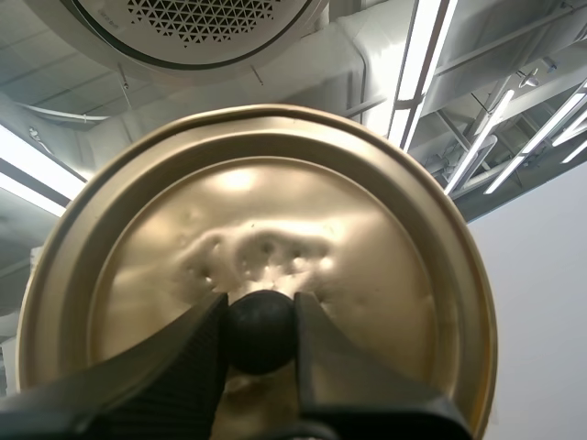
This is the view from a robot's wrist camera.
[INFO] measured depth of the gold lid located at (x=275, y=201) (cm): 15
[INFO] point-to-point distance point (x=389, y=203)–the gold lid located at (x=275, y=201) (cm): 5
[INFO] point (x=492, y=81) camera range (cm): 220
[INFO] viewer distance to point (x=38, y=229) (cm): 213
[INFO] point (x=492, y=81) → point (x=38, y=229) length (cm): 293
